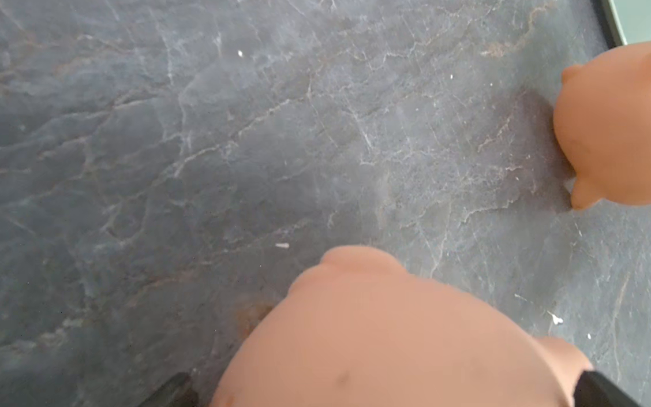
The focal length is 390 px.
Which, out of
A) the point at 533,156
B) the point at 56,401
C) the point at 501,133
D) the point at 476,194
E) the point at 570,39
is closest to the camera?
the point at 56,401

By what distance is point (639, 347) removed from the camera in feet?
1.169

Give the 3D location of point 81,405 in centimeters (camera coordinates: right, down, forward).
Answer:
(-6.3, 4.9, 12.0)

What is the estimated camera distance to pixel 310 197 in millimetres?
165

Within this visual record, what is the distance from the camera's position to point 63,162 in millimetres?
122

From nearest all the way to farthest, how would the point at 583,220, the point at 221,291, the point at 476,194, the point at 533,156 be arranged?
1. the point at 221,291
2. the point at 476,194
3. the point at 533,156
4. the point at 583,220

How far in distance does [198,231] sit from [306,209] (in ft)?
0.139

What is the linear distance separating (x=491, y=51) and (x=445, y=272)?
0.159 metres

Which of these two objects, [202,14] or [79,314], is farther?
[202,14]

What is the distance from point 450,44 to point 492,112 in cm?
5.5

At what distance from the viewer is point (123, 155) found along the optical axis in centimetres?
13.0

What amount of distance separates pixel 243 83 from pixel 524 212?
8.30 inches

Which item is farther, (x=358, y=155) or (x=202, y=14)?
(x=358, y=155)

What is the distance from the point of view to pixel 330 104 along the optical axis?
176mm

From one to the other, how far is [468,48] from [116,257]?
0.227 m

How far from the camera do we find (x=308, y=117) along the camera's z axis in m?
0.168

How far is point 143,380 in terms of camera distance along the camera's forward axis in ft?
0.422

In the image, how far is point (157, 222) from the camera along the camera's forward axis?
133 millimetres

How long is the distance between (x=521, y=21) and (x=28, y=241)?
33.6 cm

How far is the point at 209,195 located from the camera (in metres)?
0.143

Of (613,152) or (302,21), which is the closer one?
(302,21)

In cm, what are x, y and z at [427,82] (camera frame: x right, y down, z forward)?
(6.1, -6.6, 21.6)

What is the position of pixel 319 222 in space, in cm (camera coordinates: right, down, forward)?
(-0.1, 0.7, 16.7)
